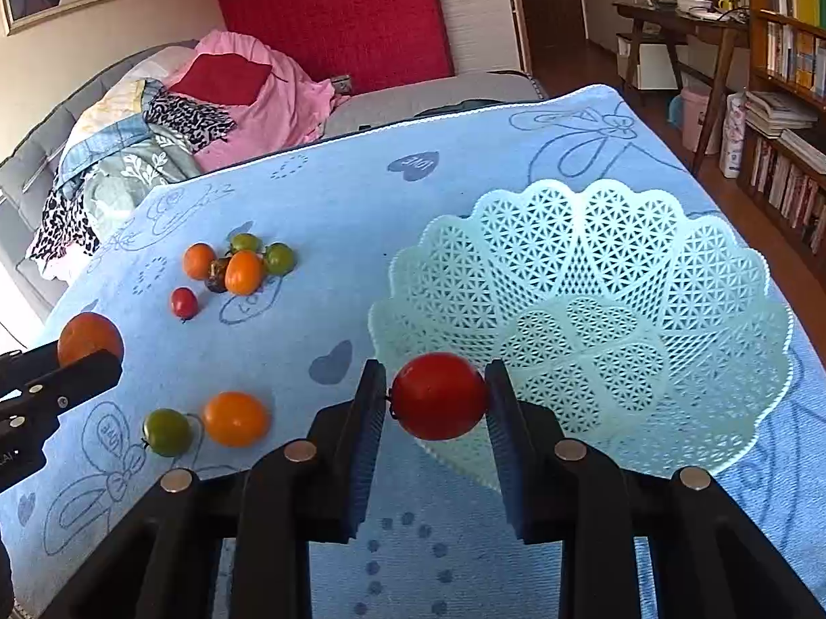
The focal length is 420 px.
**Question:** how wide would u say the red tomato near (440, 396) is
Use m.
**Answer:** 0.027 m

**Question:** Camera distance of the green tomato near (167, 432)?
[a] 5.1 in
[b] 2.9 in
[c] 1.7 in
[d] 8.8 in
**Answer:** [d]

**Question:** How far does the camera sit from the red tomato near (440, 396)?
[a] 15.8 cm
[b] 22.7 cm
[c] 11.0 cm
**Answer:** [c]

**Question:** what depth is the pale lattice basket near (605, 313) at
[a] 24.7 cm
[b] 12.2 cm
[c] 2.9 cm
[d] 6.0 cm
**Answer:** [a]

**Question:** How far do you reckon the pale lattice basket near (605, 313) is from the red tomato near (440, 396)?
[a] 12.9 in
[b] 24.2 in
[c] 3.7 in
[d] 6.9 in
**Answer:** [d]

